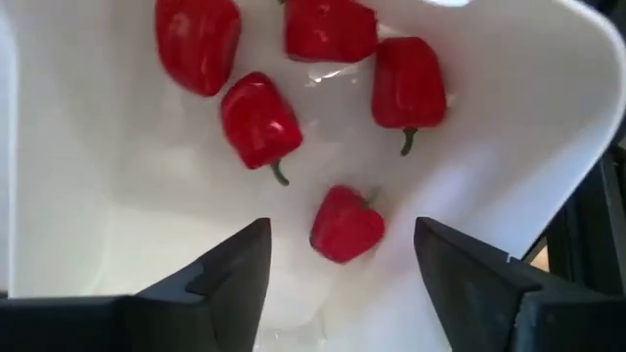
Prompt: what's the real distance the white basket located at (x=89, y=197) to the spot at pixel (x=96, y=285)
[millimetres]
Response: 54 mm

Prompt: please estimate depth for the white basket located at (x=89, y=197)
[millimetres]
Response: 149 mm

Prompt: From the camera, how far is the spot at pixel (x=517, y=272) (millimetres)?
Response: 67 mm

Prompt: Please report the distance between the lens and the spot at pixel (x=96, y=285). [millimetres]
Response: 169 mm

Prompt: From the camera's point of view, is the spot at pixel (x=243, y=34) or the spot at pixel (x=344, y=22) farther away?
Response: The spot at pixel (x=243, y=34)

